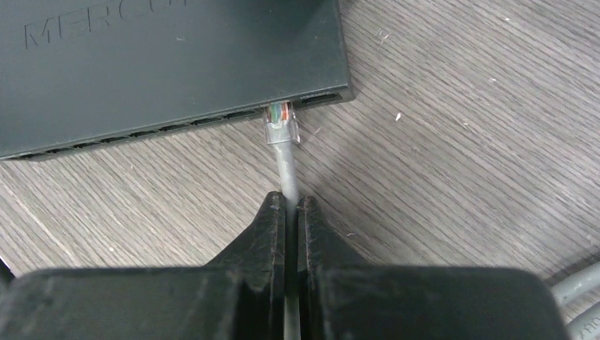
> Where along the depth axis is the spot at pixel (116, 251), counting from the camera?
17.2 centimeters
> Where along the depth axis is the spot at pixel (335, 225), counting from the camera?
15.0 centimeters
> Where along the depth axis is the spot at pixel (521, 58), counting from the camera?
13.6 centimeters
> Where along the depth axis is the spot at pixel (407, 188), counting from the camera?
14.4 centimeters
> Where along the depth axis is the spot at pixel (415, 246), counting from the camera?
14.2 centimeters
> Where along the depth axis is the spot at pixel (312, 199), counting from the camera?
13.6 centimeters
